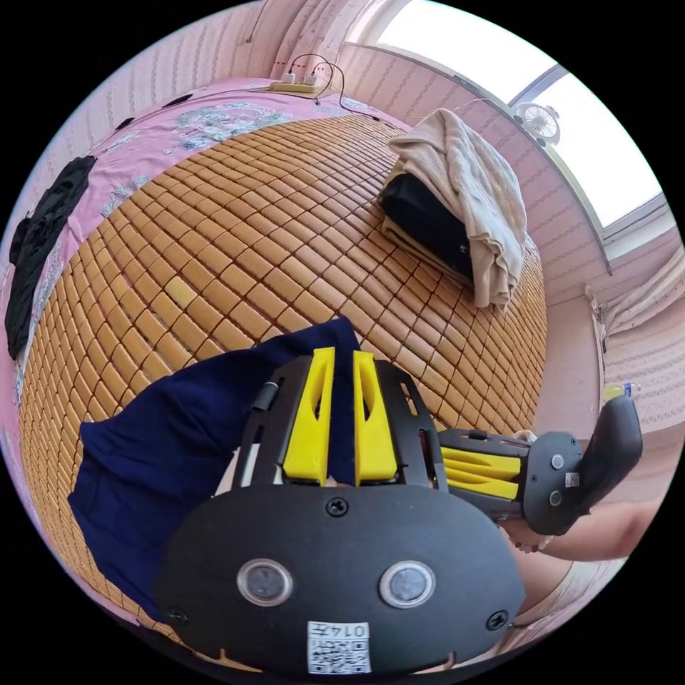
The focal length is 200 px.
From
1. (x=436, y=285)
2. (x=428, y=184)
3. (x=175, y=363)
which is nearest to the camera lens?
(x=175, y=363)

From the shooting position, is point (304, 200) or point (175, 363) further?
point (304, 200)

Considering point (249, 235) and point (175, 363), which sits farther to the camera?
point (249, 235)

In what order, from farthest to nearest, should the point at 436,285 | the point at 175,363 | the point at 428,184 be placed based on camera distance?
the point at 436,285 > the point at 428,184 > the point at 175,363

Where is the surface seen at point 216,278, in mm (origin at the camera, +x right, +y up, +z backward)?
(-124, 69, -165)

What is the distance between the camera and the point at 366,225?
0.235 metres

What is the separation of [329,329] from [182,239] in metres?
0.196

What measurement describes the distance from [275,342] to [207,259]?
0.117m

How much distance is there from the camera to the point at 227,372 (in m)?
0.151

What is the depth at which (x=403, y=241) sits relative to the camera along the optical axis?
237 millimetres

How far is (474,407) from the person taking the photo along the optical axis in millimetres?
228

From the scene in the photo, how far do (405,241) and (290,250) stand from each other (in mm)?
150

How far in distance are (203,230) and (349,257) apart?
0.563 feet

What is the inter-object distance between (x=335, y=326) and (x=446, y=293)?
0.562ft

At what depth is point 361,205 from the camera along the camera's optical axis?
24.2 centimetres

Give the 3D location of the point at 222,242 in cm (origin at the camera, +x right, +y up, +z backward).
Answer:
(-12.9, 11.3, -17.3)

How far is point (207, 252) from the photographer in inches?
6.55

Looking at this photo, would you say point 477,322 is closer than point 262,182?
No

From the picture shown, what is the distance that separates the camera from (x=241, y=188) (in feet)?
0.631

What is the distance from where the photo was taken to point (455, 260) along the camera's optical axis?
9.25 inches

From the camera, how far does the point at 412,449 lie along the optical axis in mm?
66

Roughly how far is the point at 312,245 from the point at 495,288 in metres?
0.244

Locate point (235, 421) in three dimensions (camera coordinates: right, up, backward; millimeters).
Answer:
(-91, -60, -148)
